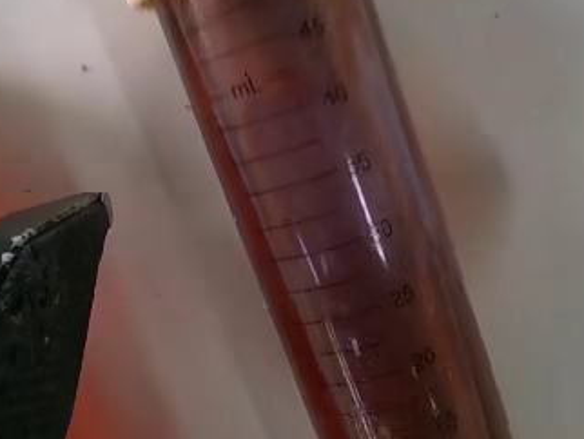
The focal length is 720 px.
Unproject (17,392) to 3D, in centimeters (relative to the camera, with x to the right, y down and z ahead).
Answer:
(-2.7, 1.7, 7.1)

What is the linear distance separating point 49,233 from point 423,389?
0.054 m

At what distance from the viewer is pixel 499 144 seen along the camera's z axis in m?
0.119

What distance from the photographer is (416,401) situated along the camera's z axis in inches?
4.00

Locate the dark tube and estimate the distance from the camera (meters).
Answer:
[330,274], 0.098 meters

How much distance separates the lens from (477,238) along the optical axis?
0.394ft

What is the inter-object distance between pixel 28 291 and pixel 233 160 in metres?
0.034

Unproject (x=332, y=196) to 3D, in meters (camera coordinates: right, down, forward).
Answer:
(0.005, -0.003, 0.095)

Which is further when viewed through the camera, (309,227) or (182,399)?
(182,399)

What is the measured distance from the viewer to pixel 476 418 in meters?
0.106

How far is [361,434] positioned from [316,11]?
0.193 feet

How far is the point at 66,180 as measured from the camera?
0.114 metres

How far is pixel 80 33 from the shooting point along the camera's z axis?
11.2cm

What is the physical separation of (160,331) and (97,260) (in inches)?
0.97

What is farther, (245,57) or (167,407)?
(167,407)

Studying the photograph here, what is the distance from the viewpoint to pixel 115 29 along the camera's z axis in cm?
11.2

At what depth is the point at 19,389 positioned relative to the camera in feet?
0.235
